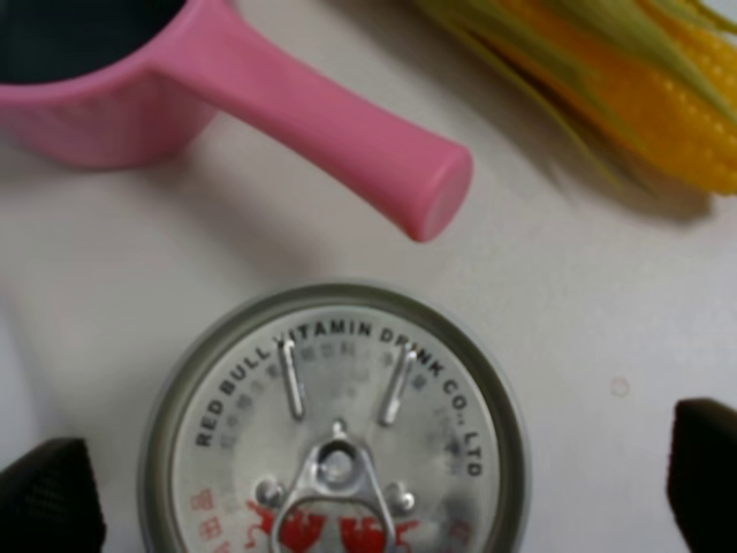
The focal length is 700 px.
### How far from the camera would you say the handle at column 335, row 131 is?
13.0 centimetres

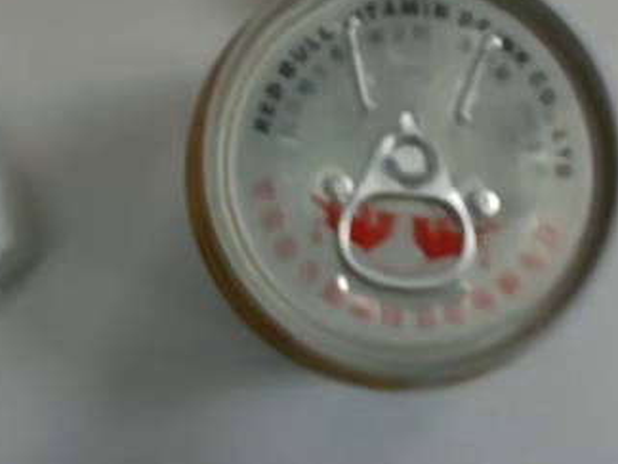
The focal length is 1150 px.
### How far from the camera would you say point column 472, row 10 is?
15.9 centimetres

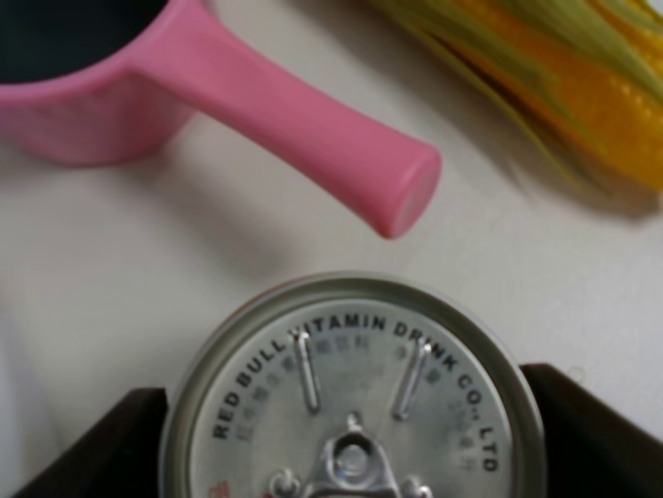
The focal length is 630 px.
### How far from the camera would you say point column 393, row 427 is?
9.8 centimetres

